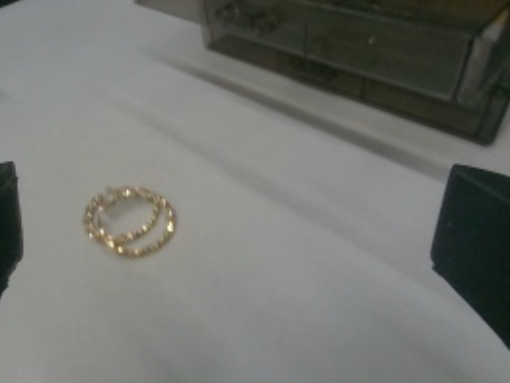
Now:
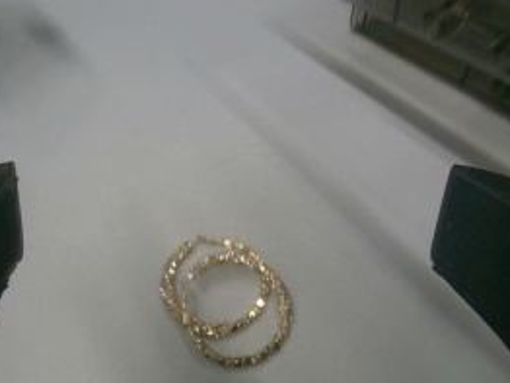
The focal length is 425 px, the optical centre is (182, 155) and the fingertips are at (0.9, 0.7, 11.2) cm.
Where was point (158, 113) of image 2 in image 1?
[69, 121]
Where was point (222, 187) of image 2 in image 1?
[121, 157]
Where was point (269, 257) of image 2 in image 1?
[159, 192]
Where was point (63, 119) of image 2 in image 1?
out of view
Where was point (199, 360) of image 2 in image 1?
[113, 258]
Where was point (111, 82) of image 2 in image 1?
[29, 106]
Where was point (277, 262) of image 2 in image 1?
[164, 194]
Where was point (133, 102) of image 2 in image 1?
[48, 117]
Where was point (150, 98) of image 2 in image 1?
[61, 112]
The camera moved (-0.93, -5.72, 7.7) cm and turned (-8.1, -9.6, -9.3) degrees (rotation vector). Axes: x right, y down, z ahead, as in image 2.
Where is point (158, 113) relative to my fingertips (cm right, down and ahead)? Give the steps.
Same point in image 1: (69, 121)
Lens distortion: small
Corrected for the turn = (69, 121) rotated by (8.1, 9.6, 9.3) degrees = (152, 49)
Disparity in y = 49 − 113 = -64 px
Pixels from centre = 49 − 155 = -106 px
Depth = (focal length × move down − pixels from centre × move ahead) ÷ disparity = (425 × (-5.72) − (-106) × 7.7) ÷ (-64) = (-2431 − (-816.2)) ÷ (-64) = -1614.8 ÷ (-64) = 25.2 cm
Right of the camera = (x − centre x) × depth ÷ focal length = (158 − 182) × 25.2 ÷ 425 = -1.4 cm
Down from the camera = (y − centre y) × depth ÷ focal length = (113 − 155) × 25.2 ÷ 425 = -2.5 cm
From the fingertips = (right, down, depth) − fingertips = (-1.4, -2.5, 25.2) − (0.9, 0.7, 11.2) = (-2.3, -3.2, 14.0) cm
Between the fingers? no
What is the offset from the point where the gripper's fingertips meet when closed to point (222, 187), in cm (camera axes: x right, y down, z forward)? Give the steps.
Same point in image 1: (121, 157)
Lens distortion: small
Corrected for the turn = (121, 157) rotated by (8.1, 9.6, 9.3) degrees = (198, 93)
Disparity in y = 93 − 187 = -94 px
Pixels from centre = 93 − 155 = -62 px
Depth = (focal length × move down − pixels from centre × move ahead) ÷ disparity = (425 × (-5.72) − (-62) × 7.7) ÷ (-94) = (-2431 − (-477.4)) ÷ (-94) = -1953.6 ÷ (-94) = 20.8 cm
Right of the camera = (x − centre x) × depth ÷ focal length = (222 − 182) × 20.8 ÷ 425 = 2.0 cm
Down from the camera = (y − centre y) × depth ÷ focal length = (187 − 155) × 20.8 ÷ 425 = 1.6 cm
From the fingertips = (right, down, depth) − fingertips = (2.0, 1.6, 20.8) − (0.9, 0.7, 11.2) = (1.1, 0.9, 9.6) cm
Between the fingers? no
